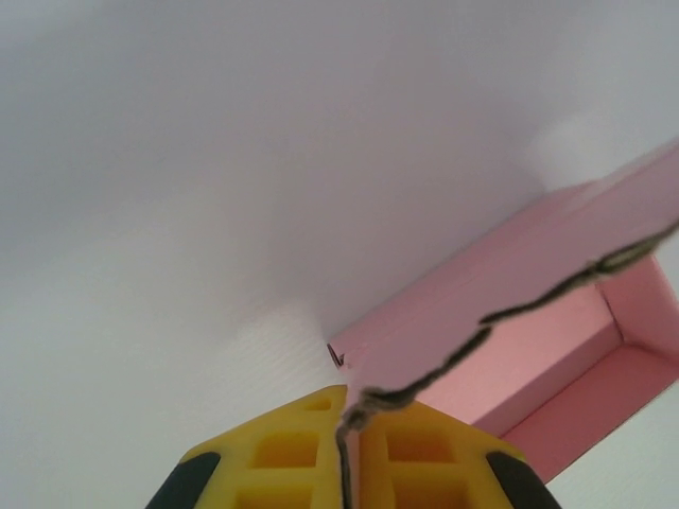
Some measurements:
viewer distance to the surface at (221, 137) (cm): 20.4
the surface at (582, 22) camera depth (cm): 23.2
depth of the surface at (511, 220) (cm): 22.5
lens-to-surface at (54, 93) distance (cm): 19.3
